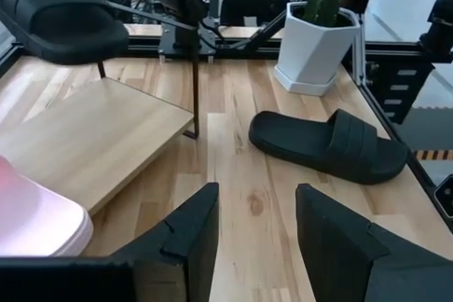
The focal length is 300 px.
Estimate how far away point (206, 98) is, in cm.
59.5
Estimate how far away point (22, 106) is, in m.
0.540
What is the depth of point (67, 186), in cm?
36.2
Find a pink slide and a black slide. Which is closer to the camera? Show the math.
Pink slide: pixel (1, 217), depth ≈ 28.8 cm
Black slide: pixel (336, 146), depth ≈ 43.3 cm
Comparison: 28.8 < 43.3
Closer: pink slide
